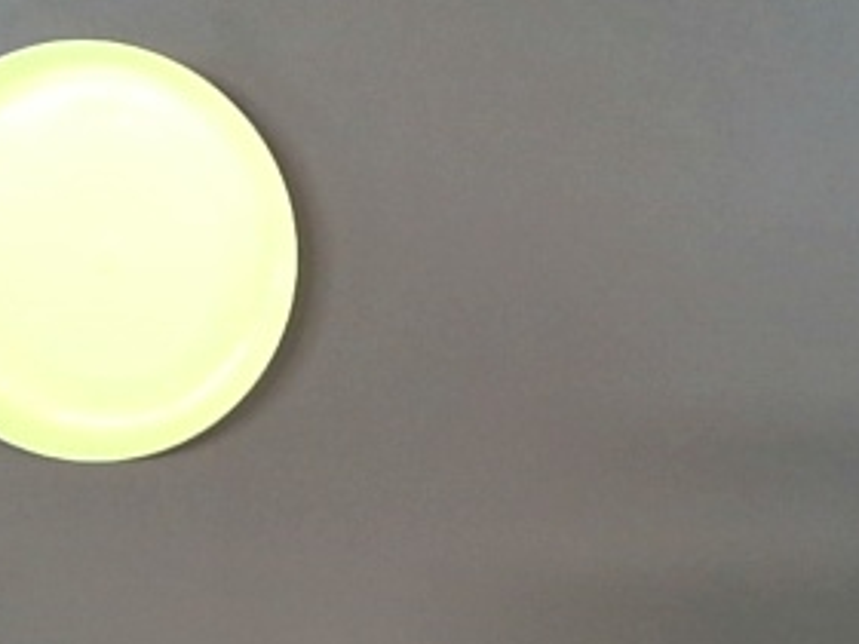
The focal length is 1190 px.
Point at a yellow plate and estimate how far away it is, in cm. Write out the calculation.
Location: (90, 225)
Edges: (88, 41), (88, 458)
Apparent size = 458 - 41 = 417 px
Real size ≈ 18.5 cm
Depth = focal length * real size / apparent size = 1190 * 18.5 / 417 = 52.8 cm
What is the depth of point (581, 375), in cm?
53.2
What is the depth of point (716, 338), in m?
0.526
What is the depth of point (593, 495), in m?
0.539
